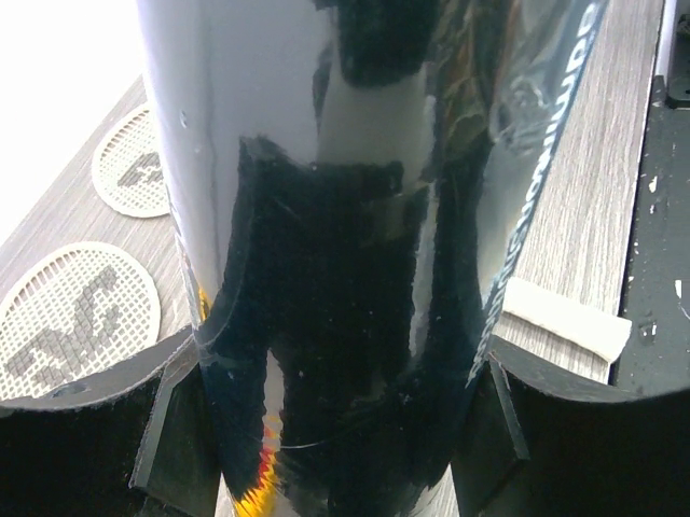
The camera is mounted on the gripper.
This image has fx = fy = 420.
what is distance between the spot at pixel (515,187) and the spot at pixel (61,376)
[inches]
Estimated: 18.8 inches.
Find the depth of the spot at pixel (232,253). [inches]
Estimated at 2.5 inches.
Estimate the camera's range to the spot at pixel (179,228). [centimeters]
Its depth is about 7.1 centimeters.
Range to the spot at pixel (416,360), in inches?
The spot at pixel (416,360) sits about 2.8 inches away.
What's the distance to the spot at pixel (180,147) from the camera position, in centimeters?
Looks like 6.0 centimeters.
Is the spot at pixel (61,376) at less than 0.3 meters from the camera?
No
